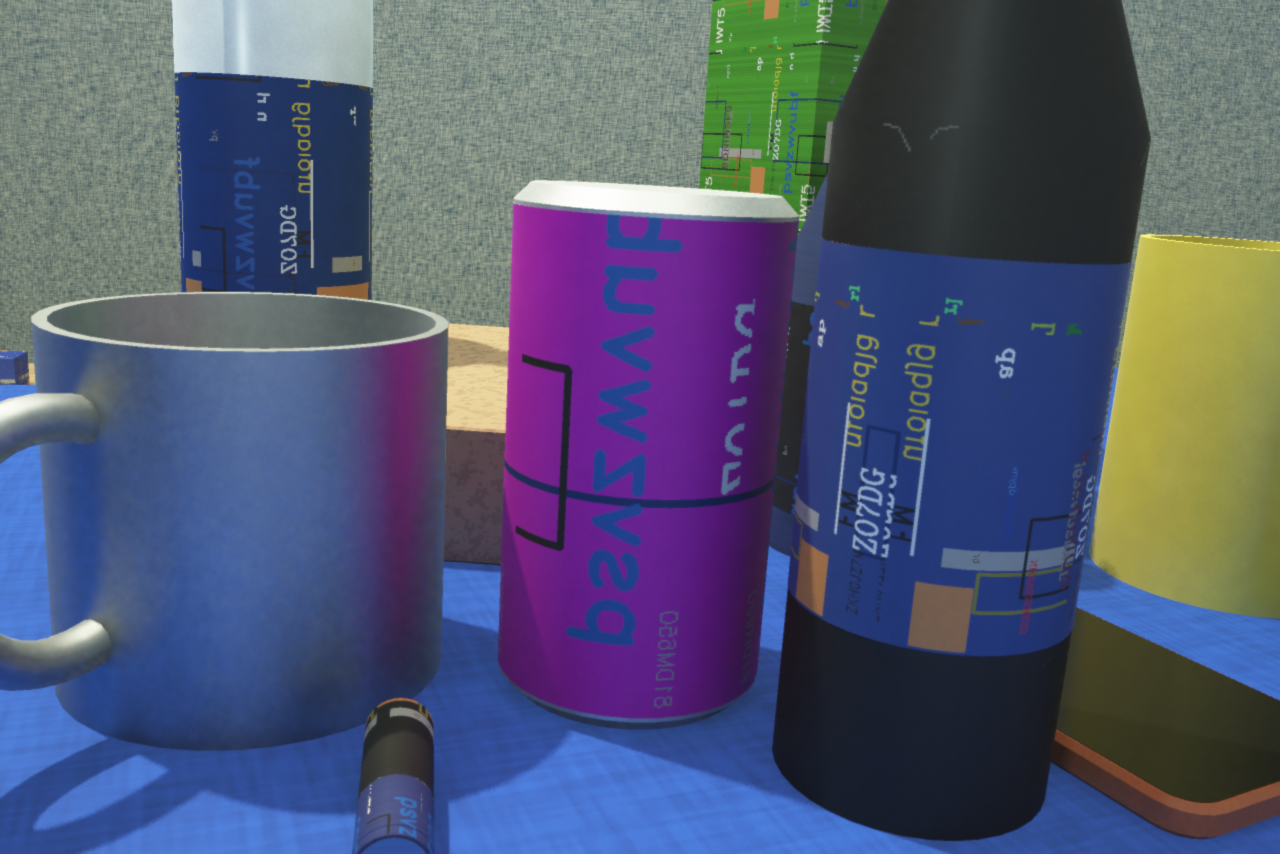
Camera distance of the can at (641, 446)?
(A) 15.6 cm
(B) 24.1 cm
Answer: (B)
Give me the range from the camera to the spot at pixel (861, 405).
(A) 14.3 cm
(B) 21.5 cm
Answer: (B)
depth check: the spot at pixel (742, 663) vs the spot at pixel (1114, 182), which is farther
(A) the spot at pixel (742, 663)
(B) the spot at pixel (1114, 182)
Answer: (A)
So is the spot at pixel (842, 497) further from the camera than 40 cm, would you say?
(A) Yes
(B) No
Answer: (B)
